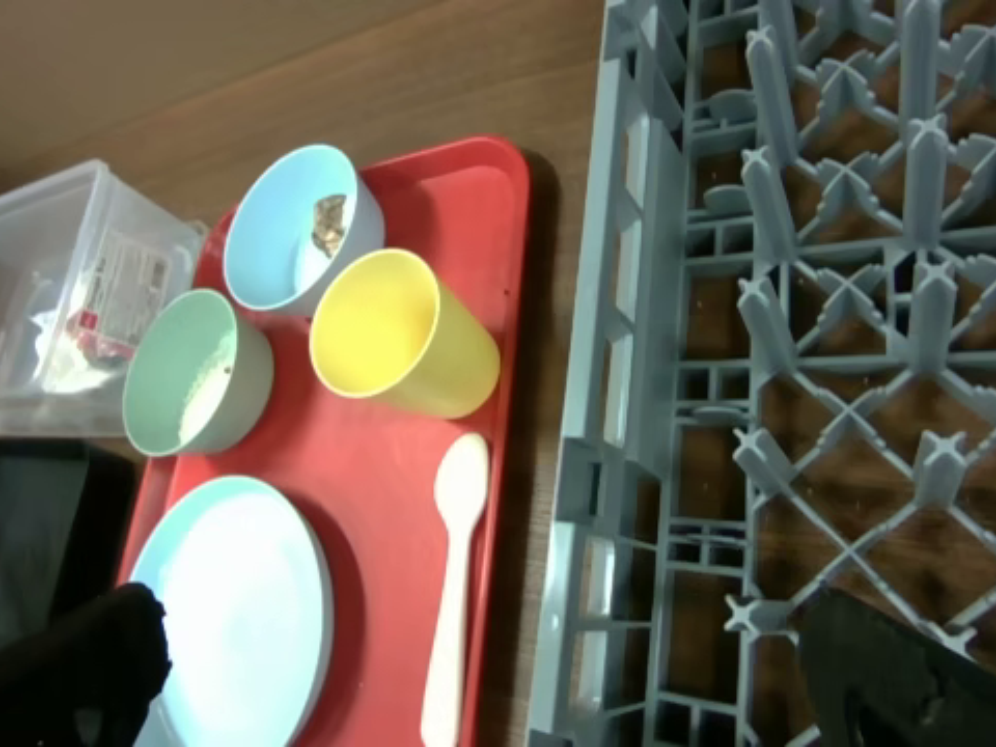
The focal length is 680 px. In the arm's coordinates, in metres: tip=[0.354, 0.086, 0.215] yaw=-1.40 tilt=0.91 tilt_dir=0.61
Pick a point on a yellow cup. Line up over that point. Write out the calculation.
Yellow cup: at (395, 330)
Going straight down, the gripper lands at: (739, 626)
Offset right in the image ≈ -0.152 m
Offset up in the image ≈ 0.148 m
Image right, in the arm's axes = (cos(yaw), sin(yaw)) = (cos(-1.40), sin(-1.40)) = (0.170, -0.985)
Image up, in the arm's axes = (-sin(yaw), cos(yaw)) = (0.985, 0.170)
Move = offset right · image right + offset up · image up = -0.152 · (0.170, -0.985) + 0.148 · (0.985, 0.170) = (0.120, 0.175) m
New position = tip + move = (0.354, 0.086) + (0.120, 0.175) = (0.474, 0.261) m
Distance to move = √(0.120² + 0.175²) = 0.212 m
Lined up before moving (within 0.02 m)? 0.212 ≥ 0.02, so no
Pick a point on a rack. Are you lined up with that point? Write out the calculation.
Rack: at (862, 312)
Going straight down, the gripper lands at: (739, 626)
Offset right in the image ≈ 0.065 m
Offset up in the image ≈ 0.121 m
Image right, in the arm's axes = (cos(yaw), sin(yaw)) = (cos(-1.40), sin(-1.40)) = (0.170, -0.985)
Image up, in the arm's axes = (-sin(yaw), cos(yaw)) = (0.985, 0.170)
Move = offset right · image right + offset up · image up = 0.065 · (0.170, -0.985) + 0.121 · (0.985, 0.170) = (0.130, -0.043) m
New position = tip + move = (0.354, 0.086) + (0.130, -0.043) = (0.484, 0.043) m
Distance to move = √(0.130² + (-0.043)²) = 0.137 m
Lined up (within 0.02 m)? 0.137 ≥ 0.02, so no
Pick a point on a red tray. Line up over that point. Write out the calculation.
Red tray: at (499, 208)
Going straight down, the gripper lands at: (739, 626)
Offset right in the image ≈ -0.112 m
Offset up in the image ≈ 0.240 m
Image right, in the arm's axes = (cos(yaw), sin(yaw)) = (cos(-1.40), sin(-1.40)) = (0.170, -0.985)
Image up, in the arm's axes = (-sin(yaw), cos(yaw)) = (0.985, 0.170)
Move = offset right · image right + offset up · image up = -0.112 · (0.170, -0.985) + 0.240 · (0.985, 0.170) = (0.217, 0.151) m
New position = tip + move = (0.354, 0.086) + (0.217, 0.151) = (0.571, 0.237) m
Distance to move = √(0.217² + 0.151²) = 0.264 m
Lined up before moving (within 0.02 m)? 0.264 ≥ 0.02, so no
